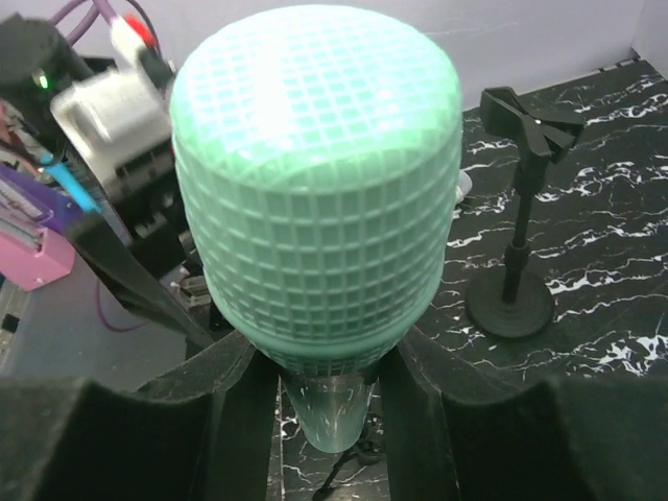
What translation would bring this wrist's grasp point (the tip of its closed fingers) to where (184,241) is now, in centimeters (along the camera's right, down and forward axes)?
(-11.6, -3.0, 16.9)

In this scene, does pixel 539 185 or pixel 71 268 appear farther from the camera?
pixel 71 268

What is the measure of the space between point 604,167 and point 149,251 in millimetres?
651

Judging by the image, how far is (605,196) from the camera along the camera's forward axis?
1.949 ft

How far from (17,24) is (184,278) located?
443mm

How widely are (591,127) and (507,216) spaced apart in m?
0.228

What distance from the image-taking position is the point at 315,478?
0.493 metres

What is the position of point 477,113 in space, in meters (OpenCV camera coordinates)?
(0.266, -0.263, 0.758)

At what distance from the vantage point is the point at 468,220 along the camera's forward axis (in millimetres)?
636

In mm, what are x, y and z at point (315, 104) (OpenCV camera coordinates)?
(-3, -23, 63)

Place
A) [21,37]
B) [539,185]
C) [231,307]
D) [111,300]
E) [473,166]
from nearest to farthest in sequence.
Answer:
[231,307] < [21,37] < [539,185] < [473,166] < [111,300]

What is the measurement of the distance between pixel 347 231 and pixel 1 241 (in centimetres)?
91.2

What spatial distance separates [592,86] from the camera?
721 millimetres

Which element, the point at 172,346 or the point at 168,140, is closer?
the point at 172,346

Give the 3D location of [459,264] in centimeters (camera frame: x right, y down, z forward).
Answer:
(18.3, 1.4, 59.8)

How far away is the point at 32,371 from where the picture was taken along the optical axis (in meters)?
0.710

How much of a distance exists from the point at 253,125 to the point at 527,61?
34.02 inches

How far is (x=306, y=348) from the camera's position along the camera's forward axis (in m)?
0.086

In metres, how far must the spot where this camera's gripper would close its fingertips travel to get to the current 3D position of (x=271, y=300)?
0.075

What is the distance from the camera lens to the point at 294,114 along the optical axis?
6.2cm

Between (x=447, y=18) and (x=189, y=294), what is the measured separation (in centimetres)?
62.5

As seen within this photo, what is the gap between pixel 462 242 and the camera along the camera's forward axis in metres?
0.616

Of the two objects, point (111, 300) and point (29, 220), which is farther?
point (29, 220)

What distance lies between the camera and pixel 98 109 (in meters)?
0.208

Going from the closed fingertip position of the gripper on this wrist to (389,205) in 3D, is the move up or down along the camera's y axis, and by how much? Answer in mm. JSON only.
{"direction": "up", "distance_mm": 27}

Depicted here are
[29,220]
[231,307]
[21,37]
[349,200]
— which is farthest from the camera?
[29,220]

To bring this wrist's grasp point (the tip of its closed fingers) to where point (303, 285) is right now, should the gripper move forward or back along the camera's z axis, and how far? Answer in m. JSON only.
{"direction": "back", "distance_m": 0.078}
